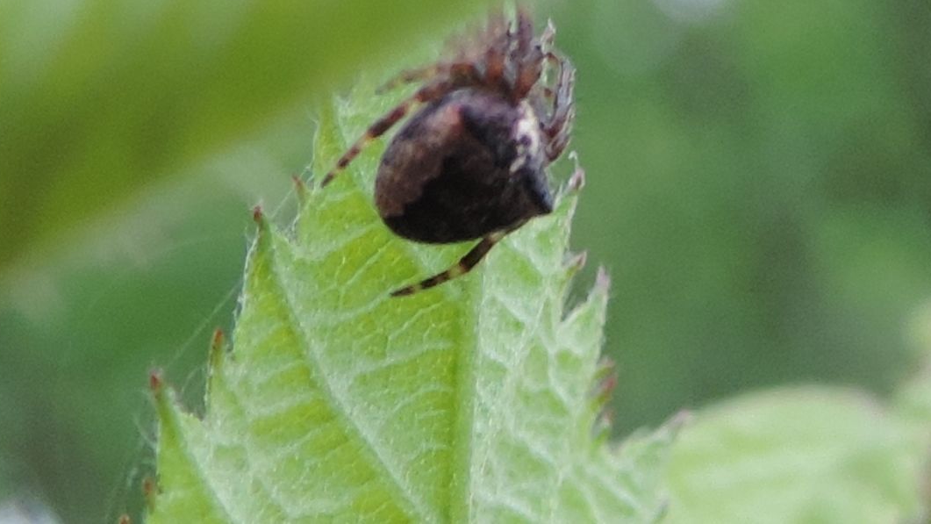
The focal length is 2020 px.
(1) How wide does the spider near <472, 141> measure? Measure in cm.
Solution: 0.7 centimetres.
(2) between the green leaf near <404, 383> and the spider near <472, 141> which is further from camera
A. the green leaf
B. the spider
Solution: B
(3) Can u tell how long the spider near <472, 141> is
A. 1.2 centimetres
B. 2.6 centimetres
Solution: A
